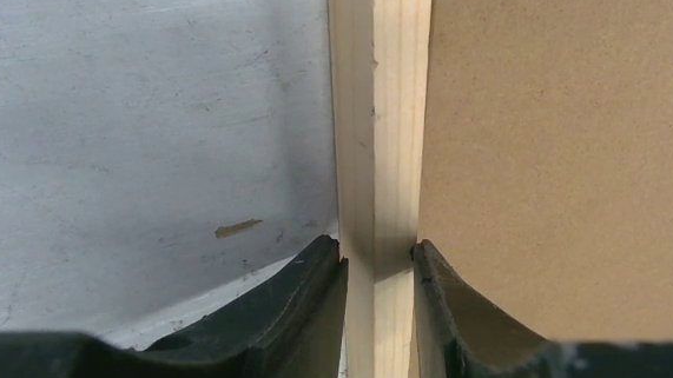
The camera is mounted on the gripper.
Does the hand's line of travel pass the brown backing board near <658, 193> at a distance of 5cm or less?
No

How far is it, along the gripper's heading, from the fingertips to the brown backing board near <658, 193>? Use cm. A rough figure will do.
Roughly 4cm

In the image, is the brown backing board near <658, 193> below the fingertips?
No

